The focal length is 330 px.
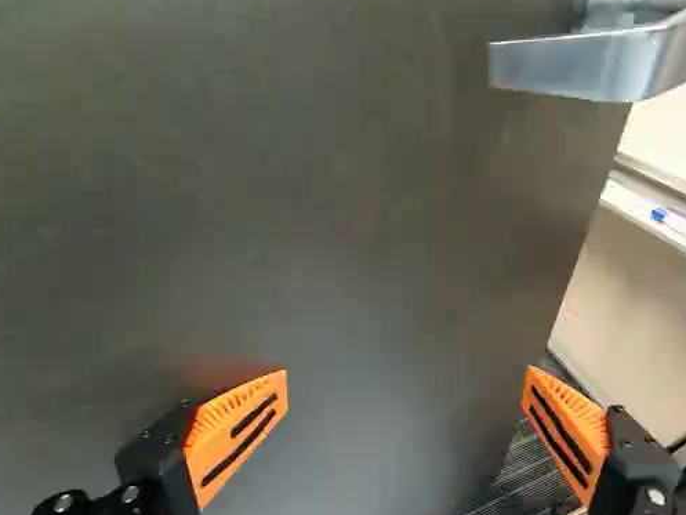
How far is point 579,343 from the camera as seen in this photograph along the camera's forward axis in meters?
0.940

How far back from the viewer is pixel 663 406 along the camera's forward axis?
27.36 inches

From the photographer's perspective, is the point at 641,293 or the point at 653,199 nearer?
the point at 653,199

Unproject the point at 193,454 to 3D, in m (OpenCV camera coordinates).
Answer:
(-0.053, 0.071, 0.118)

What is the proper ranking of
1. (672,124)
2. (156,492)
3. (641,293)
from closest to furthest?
(156,492) → (672,124) → (641,293)

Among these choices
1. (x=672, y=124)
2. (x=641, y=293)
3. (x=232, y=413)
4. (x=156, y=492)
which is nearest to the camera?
(x=156, y=492)

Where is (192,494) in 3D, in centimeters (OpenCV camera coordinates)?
(-5.3, 8.4, 11.4)

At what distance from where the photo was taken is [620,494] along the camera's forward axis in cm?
8.5

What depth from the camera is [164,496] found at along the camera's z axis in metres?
0.105

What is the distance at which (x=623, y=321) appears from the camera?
77.8cm

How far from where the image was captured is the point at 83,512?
10.0 cm

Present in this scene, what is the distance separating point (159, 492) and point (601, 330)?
3.668 ft

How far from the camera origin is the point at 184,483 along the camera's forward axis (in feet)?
0.366

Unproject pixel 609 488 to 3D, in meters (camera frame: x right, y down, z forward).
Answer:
(0.090, 0.077, 0.089)

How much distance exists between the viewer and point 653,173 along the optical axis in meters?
0.542

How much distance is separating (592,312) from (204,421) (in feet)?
3.590

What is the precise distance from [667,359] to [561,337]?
13.55 inches

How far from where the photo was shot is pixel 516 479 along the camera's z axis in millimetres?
773

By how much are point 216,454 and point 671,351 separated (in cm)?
100.5

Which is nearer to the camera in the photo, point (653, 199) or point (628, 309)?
point (653, 199)

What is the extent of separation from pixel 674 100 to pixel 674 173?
117 mm
